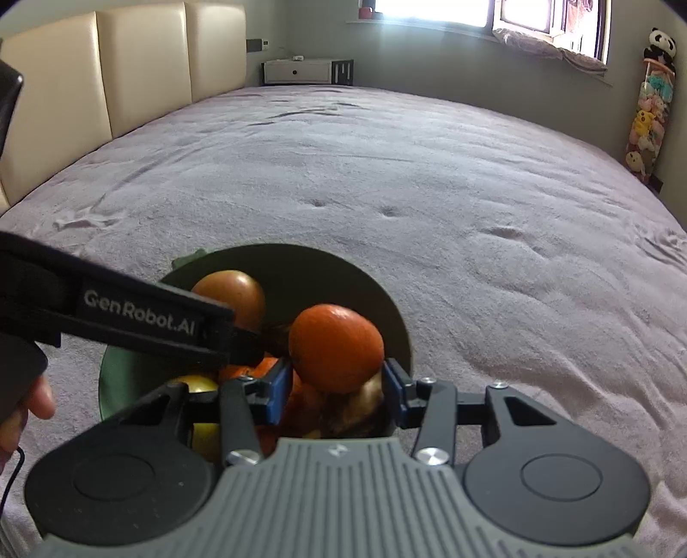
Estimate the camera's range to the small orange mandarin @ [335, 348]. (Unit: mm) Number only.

128

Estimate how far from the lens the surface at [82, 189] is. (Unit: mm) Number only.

557

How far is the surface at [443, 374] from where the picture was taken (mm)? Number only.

249

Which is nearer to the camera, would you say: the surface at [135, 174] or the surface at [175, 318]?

surface at [175, 318]

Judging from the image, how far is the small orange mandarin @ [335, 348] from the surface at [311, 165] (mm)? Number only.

512

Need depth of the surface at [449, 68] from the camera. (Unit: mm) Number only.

1653

